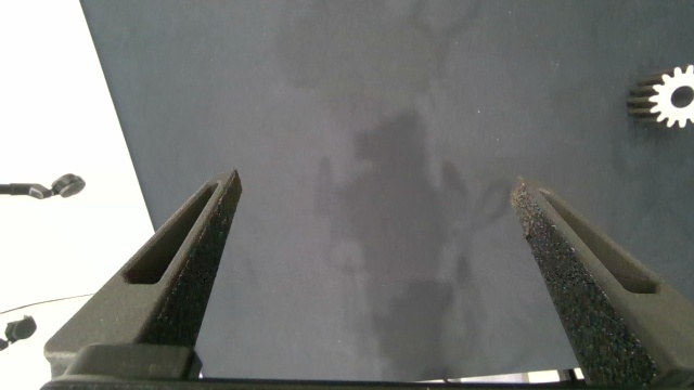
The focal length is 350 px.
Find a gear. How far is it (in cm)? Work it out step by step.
Pixel: (662, 101)
Edge pixels: (660, 73), (660, 124)
Size in pixels = 124 - 73 = 51 px
Real size ≈ 3.6 cm
Depth = focal length · real size / size in pixels = 350 · 3.6 / 51 = 24.7 cm
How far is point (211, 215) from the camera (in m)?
0.098
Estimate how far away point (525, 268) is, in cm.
31.4
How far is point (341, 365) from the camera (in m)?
0.358
